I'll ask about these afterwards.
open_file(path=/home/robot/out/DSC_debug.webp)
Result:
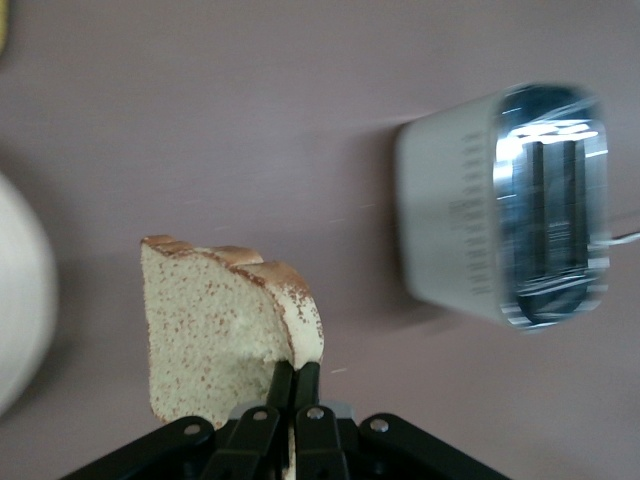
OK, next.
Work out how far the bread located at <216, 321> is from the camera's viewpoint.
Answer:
17.5 cm
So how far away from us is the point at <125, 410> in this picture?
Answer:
39.1 cm
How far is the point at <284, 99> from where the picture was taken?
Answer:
44.1 cm
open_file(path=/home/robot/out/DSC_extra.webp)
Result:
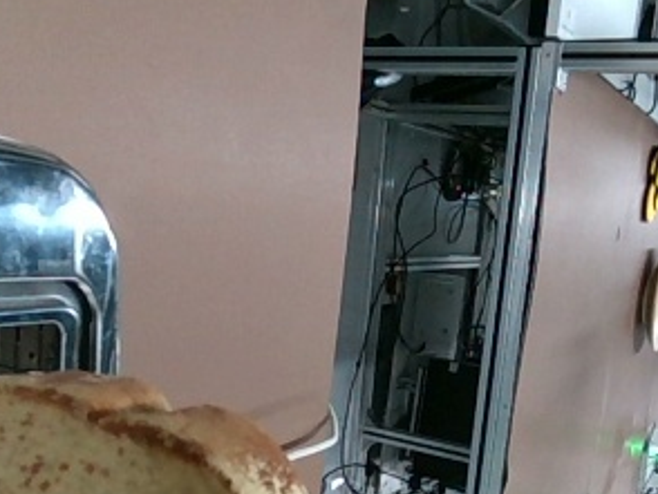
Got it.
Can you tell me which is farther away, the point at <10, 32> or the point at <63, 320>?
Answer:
the point at <10, 32>
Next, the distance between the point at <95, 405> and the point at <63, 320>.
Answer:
11.9 cm
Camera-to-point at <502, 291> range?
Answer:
135.7 cm
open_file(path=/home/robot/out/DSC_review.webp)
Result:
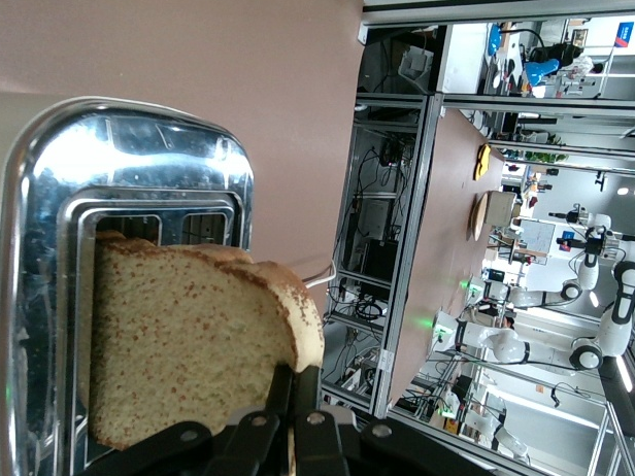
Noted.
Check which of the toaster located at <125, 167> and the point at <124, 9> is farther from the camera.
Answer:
the point at <124, 9>
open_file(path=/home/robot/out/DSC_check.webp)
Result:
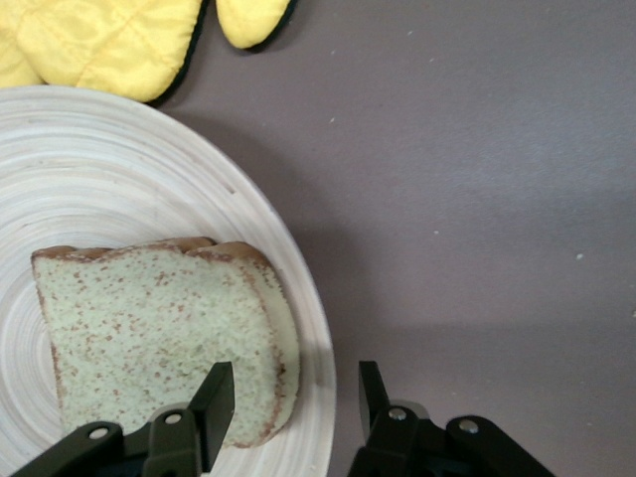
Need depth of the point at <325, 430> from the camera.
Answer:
18.6 cm
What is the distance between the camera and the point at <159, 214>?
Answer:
20.7 cm
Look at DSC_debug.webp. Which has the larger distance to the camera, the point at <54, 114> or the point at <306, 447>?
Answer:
the point at <54, 114>
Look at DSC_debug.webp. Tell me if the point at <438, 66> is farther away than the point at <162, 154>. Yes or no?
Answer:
yes
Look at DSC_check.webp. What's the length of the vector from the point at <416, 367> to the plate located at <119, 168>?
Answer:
19.2 cm
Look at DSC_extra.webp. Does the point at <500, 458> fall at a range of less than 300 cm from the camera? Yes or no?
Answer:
yes
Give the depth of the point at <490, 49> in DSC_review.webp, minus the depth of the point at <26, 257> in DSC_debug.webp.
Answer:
140.6 cm
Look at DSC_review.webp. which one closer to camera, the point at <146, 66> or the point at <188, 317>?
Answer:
the point at <188, 317>
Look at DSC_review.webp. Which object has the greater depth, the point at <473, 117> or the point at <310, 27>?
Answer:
the point at <473, 117>
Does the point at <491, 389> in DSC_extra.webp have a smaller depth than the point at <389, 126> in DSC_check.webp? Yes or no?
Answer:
no
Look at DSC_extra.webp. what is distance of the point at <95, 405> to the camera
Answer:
16.5 cm
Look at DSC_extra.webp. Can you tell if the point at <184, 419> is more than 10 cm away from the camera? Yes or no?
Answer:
yes
